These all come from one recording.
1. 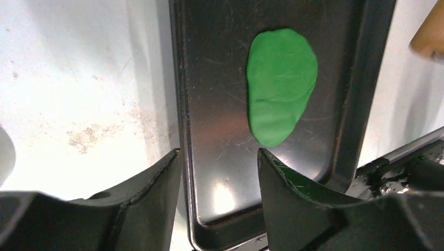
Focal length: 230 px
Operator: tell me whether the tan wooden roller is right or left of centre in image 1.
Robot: right
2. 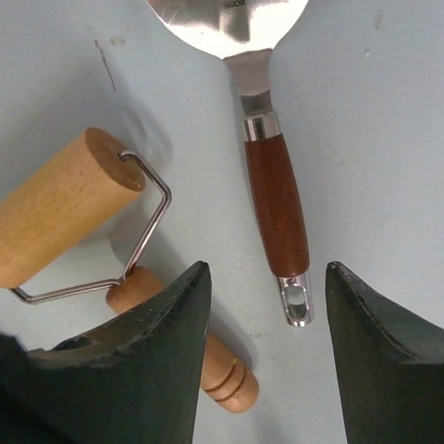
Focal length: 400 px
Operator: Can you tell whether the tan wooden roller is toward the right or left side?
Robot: left
